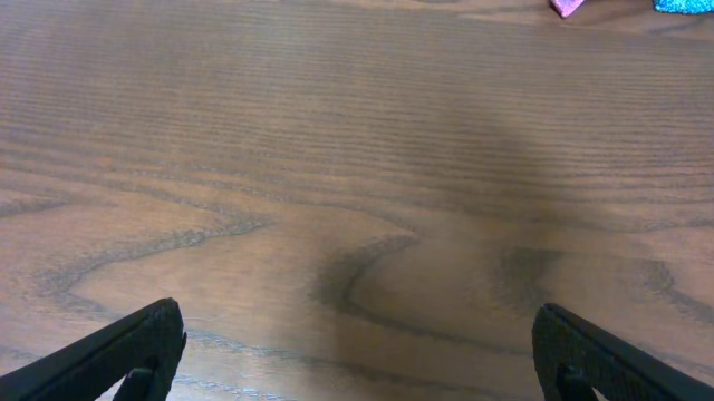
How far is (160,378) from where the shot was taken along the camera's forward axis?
86mm

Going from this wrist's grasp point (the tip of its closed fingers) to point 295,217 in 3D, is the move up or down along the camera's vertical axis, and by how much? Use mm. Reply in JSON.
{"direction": "up", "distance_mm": 24}

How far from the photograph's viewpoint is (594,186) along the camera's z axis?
21.2 cm

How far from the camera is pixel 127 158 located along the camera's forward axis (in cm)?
21.2

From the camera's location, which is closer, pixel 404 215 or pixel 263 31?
pixel 404 215

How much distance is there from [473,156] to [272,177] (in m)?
0.120

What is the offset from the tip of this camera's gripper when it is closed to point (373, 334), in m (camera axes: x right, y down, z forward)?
(0.010, 0.031, 0.079)

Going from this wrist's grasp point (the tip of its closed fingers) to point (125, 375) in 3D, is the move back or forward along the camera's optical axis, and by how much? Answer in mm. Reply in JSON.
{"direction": "back", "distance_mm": 20}

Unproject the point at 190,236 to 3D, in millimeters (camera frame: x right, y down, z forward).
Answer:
(-87, 20, 193)

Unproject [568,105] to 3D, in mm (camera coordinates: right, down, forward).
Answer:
(142, -62, 237)

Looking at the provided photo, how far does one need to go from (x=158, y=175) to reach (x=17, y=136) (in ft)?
0.309

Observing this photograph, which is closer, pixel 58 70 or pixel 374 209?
pixel 374 209

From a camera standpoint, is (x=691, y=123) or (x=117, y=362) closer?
(x=117, y=362)

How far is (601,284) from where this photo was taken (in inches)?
7.37

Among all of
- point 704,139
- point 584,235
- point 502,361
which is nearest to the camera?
point 502,361

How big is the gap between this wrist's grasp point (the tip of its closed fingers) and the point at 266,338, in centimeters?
9.4

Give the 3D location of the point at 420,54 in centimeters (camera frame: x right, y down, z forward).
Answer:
(4.6, -10.2, 25.3)

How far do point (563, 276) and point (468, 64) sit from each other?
15.1 cm

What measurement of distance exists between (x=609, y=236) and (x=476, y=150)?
0.283 ft

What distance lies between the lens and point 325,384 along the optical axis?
0.539 feet

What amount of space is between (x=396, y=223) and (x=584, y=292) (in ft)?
0.336

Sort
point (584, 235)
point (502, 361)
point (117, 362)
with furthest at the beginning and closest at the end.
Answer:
point (584, 235)
point (502, 361)
point (117, 362)

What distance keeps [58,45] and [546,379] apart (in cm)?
33.5

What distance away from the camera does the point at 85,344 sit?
0.067 metres

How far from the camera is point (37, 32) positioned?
9.96 inches

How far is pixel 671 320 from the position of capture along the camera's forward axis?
0.180 metres

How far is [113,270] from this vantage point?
0.184m
